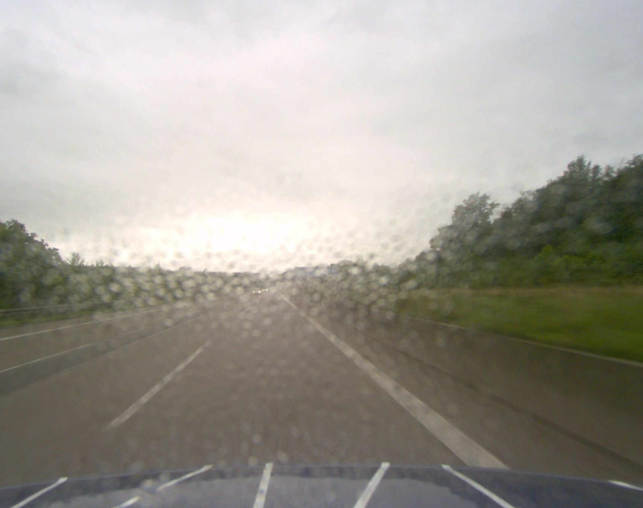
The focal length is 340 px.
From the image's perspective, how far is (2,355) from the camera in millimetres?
7873

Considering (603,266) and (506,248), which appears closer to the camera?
(603,266)

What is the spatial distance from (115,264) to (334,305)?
28952 mm

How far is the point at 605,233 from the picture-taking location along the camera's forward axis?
153ft

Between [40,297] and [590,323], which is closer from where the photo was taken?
[590,323]

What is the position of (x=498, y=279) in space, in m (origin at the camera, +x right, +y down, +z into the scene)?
(23.94, 3.99, 52.27)

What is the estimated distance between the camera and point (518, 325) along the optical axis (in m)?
5.22

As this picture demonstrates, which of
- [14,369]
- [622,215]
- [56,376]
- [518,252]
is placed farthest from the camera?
[518,252]

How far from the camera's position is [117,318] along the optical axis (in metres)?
18.7

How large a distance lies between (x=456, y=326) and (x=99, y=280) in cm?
3676

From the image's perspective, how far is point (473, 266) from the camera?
6179 centimetres

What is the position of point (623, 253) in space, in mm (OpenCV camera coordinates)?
(30608, 374, 41174)

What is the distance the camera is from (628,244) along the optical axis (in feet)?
134

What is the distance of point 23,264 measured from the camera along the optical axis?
1930cm

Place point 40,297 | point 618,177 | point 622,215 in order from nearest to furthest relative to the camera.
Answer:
point 40,297
point 622,215
point 618,177

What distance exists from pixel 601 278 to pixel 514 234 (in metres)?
30.3

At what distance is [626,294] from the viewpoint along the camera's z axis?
28.3 metres

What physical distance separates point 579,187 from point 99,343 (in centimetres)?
6730

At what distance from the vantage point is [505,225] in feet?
220

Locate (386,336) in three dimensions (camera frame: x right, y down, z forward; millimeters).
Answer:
(1609, 2202, 9181)

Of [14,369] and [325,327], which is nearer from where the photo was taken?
[14,369]

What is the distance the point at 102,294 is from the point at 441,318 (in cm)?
3286

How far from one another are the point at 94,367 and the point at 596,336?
8.54 metres
